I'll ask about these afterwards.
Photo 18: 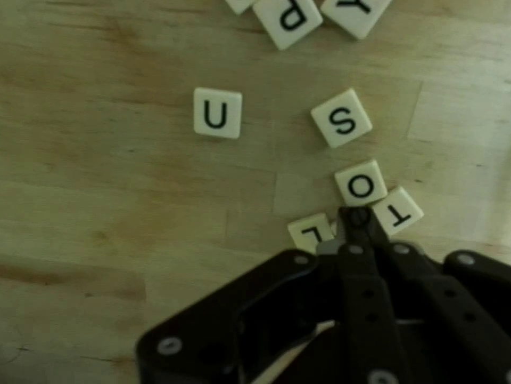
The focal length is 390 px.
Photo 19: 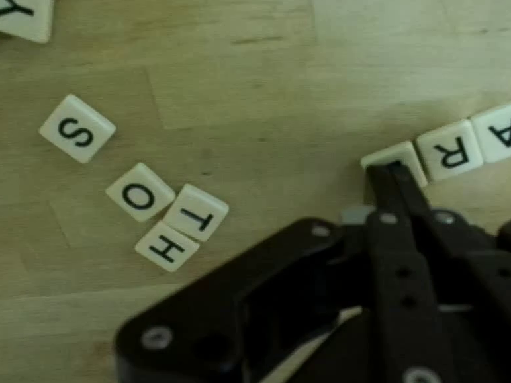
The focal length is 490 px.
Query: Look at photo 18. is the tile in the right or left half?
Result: right
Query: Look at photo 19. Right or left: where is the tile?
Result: left
